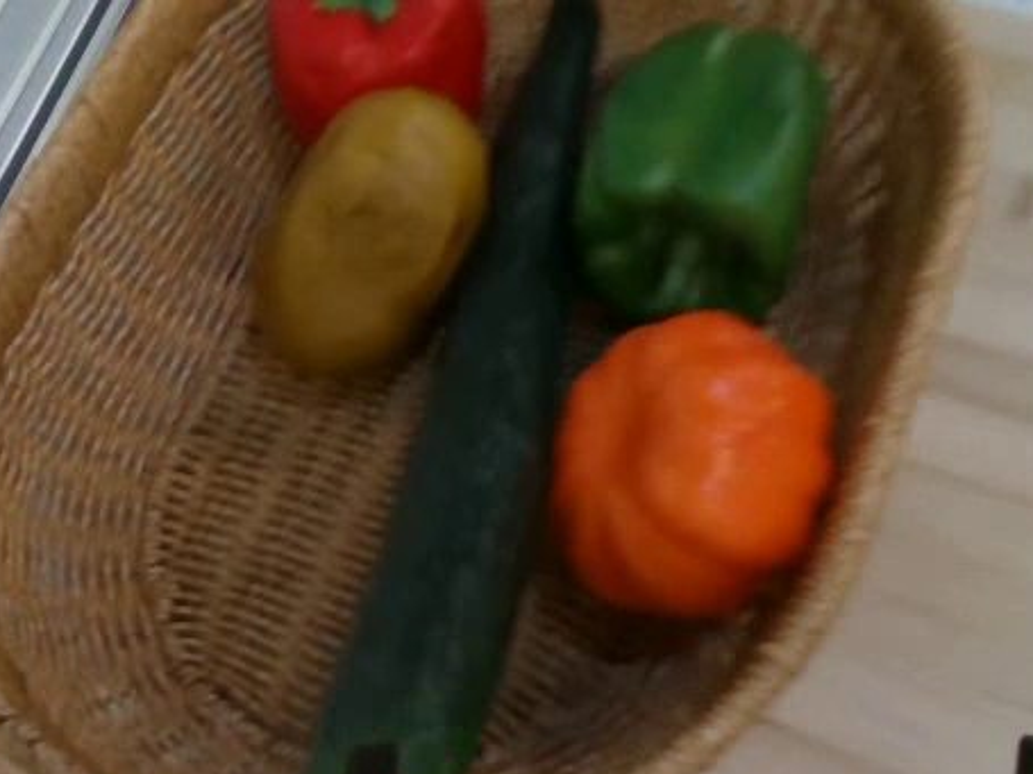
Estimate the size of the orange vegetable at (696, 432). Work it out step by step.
Real size ≈ 8.1 cm
Edges: (682, 613), (706, 312)
Apparent size = √((706 - 682)² + (613 - 312)²) = 302 px
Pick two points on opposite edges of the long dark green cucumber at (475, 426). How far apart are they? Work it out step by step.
Real size ≈ 3.7 cm
Edges: (426, 411), (550, 449)
Apparent size = √((550 - 426)² + (449 - 411)²) = 130 px
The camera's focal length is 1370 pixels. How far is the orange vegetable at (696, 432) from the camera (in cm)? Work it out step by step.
Distance = focal length · real size / apparent size = 1370 · 8.1 / 302 = 36.7 cm
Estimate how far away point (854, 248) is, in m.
0.430
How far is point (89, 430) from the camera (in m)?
0.439
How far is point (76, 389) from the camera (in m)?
0.438
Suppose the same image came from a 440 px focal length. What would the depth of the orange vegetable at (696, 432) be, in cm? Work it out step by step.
Distance = focal length · real size / apparent size = 440 · 8.1 / 302 = 11.8 cm
